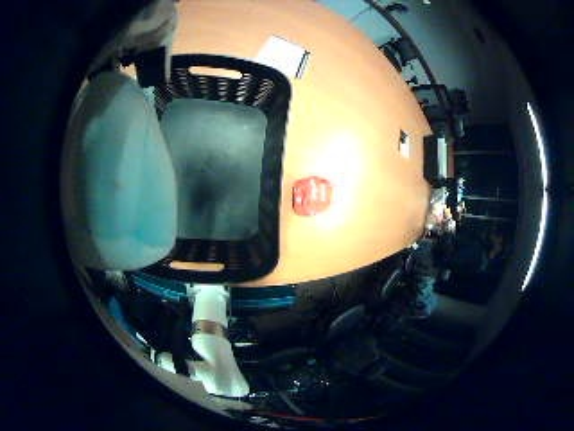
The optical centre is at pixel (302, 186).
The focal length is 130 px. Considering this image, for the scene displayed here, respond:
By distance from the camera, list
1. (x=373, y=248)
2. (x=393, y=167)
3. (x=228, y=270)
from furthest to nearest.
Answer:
(x=393, y=167), (x=373, y=248), (x=228, y=270)

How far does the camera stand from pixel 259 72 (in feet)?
0.625

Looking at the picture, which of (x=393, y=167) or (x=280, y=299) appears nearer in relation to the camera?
(x=280, y=299)

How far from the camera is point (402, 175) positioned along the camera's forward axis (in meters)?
0.681

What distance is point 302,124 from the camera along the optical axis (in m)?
0.366

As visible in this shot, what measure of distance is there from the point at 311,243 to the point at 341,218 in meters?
0.139

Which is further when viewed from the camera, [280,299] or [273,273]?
[280,299]

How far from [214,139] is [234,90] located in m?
0.116

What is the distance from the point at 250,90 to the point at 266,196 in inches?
9.01

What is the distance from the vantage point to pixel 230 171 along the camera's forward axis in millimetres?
282

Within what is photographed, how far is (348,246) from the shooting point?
479 millimetres

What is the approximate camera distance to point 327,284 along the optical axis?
1.455 meters

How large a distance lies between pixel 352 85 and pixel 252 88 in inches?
17.57

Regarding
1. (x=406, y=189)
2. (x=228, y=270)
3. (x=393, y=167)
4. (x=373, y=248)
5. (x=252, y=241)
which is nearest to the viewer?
(x=228, y=270)

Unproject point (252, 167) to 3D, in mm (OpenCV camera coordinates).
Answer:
(-120, -38, 305)

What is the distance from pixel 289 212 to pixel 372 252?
50.1 centimetres

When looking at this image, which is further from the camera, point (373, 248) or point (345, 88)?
point (373, 248)

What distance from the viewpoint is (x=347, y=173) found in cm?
45.3

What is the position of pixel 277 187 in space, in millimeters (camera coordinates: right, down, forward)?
(-41, 6, 214)

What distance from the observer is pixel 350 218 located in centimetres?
47.2

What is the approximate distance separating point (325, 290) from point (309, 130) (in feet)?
6.234

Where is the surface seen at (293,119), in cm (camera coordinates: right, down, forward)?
(-2.6, -18.0, 35.3)

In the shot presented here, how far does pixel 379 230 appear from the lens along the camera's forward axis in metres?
0.581
